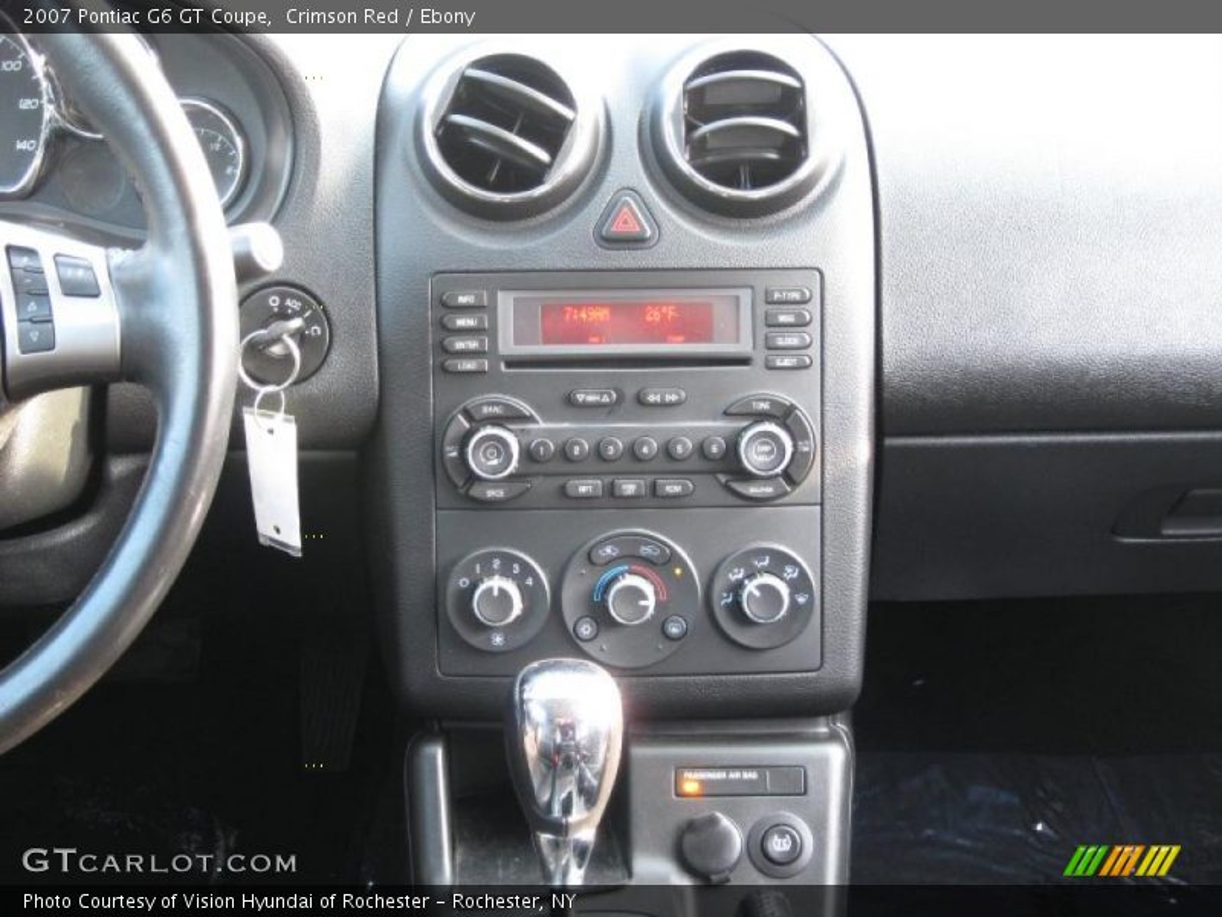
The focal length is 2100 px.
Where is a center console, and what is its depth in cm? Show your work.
Location: (630, 439)
Edges: (605, 42), (648, 879)
Apparent size = √((648 − 605)² + (879 − 42)²) = 838 px
Actual size ≈ 42.6 cm
Depth = focal length × actual size / apparent size = 2100 × 42.6 / 838 = 106.8 cm
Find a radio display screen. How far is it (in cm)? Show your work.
Location: (627, 323)
Edges: (504, 323), (749, 320)
Apparent size = √((749 − 504)² + (323 − 320)²) = 245 px
Actual size ≈ 12.3 cm
Depth = focal length × actual size / apparent size = 2100 × 12.3 / 245 = 105.4 cm
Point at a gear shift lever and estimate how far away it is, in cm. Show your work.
Location: (564, 758)
Edges: (562, 885), (565, 659)
Apparent size = √((565 − 562)² + (885 − 659)²) = 226 px
Actual size ≈ 10.5 cm
Depth = focal length × actual size / apparent size = 2100 × 10.5 / 226 = 97.6 cm
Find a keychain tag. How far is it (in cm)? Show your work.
Location: (274, 477)
Edges: (265, 411), (283, 550)
Apparent size = √((283 − 265)² + (550 − 411)²) = 140 px
Actual size ≈ 6.8 cm
Depth = focal length × actual size / apparent size = 2100 × 6.8 / 140 = 102.0 cm
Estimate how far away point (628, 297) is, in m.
1.062
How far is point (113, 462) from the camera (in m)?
1.091
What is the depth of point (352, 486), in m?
1.126
